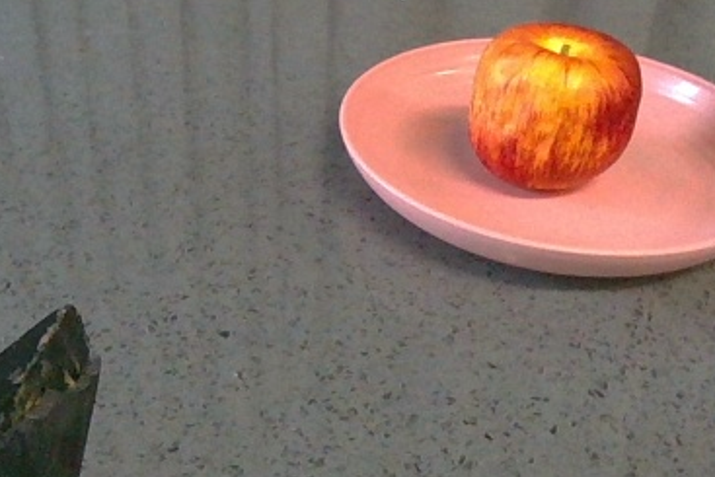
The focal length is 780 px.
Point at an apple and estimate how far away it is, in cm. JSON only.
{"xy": [558, 84], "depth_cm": 30.1}
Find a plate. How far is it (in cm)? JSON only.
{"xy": [706, 172], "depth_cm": 35.2}
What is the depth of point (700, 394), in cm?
24.2
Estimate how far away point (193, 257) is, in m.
0.303
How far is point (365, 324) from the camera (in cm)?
27.0
